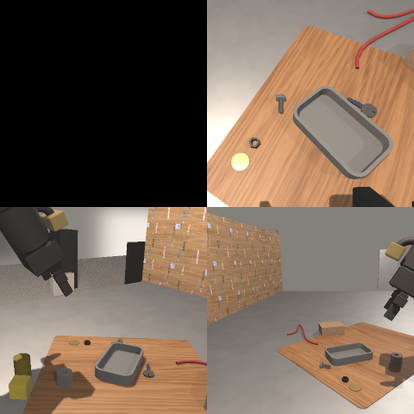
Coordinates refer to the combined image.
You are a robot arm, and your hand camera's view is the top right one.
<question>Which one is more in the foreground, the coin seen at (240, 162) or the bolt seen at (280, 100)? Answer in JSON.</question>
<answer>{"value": "coin"}</answer>
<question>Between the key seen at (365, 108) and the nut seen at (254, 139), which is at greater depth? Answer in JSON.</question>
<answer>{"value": "key"}</answer>
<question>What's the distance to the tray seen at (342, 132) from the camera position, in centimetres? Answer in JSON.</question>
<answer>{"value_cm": 27.5}</answer>
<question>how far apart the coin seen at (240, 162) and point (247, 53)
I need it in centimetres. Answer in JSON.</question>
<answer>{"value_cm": 18.9}</answer>
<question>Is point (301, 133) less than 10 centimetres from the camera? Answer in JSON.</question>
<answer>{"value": false}</answer>
